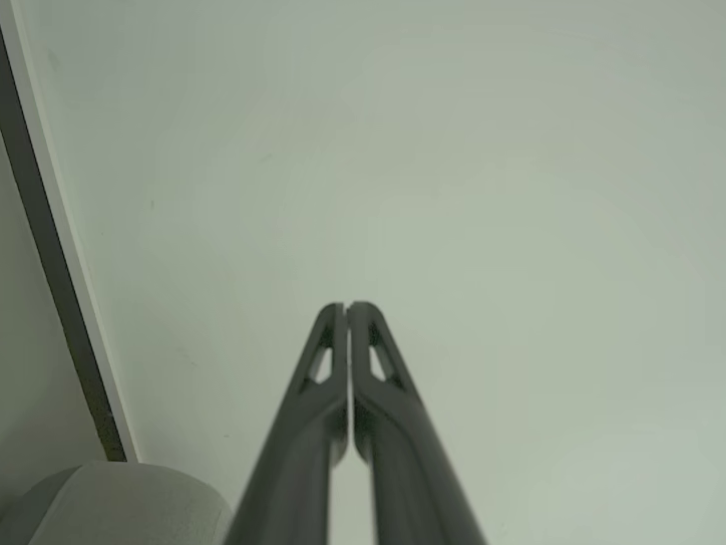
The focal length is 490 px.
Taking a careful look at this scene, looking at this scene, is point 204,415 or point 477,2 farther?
point 204,415

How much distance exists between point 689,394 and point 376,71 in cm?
79.2

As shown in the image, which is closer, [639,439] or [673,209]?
[673,209]

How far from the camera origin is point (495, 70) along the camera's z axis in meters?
0.638

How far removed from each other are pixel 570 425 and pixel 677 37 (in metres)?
0.660

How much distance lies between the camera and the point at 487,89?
64.8cm

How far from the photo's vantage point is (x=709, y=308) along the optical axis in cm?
81.2

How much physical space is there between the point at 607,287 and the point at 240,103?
623 millimetres

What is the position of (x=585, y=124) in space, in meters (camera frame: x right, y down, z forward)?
(0.300, -0.199, 0.672)

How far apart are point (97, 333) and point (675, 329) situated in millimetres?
978

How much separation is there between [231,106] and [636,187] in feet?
1.904

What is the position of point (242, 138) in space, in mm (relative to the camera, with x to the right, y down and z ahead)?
(-167, -187, 673)

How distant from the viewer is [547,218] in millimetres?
736

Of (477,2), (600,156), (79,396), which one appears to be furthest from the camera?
(79,396)

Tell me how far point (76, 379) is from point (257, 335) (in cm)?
35.4

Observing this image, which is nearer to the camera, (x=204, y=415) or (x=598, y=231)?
(x=598, y=231)

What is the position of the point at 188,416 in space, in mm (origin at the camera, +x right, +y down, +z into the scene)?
(-336, 277, 924)

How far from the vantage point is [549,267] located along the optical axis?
77.6cm

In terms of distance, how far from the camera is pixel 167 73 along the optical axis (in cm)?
63.1

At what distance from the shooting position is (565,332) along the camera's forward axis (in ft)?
2.736

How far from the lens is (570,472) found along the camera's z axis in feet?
3.259

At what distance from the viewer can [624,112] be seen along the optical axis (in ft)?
2.182

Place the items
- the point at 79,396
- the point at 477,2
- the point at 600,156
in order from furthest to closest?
the point at 79,396
the point at 600,156
the point at 477,2
